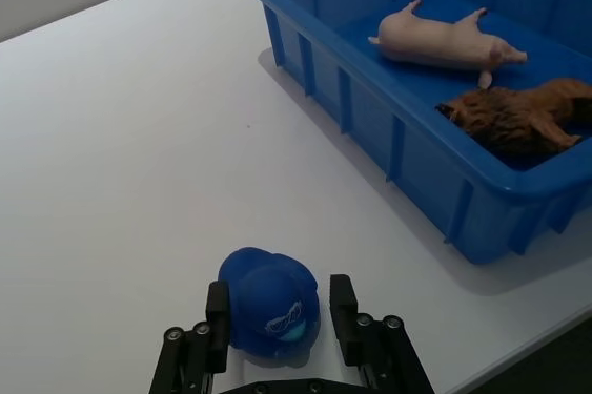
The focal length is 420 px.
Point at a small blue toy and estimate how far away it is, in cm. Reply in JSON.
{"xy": [268, 302], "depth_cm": 15.5}
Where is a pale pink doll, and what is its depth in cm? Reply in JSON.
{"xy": [442, 35], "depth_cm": 26.2}
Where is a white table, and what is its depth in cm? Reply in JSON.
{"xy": [78, 142], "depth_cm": 30.2}
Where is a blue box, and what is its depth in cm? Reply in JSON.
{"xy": [397, 135], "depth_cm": 19.8}
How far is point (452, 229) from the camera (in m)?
0.19
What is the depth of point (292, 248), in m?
0.21
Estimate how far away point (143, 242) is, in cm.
23.2
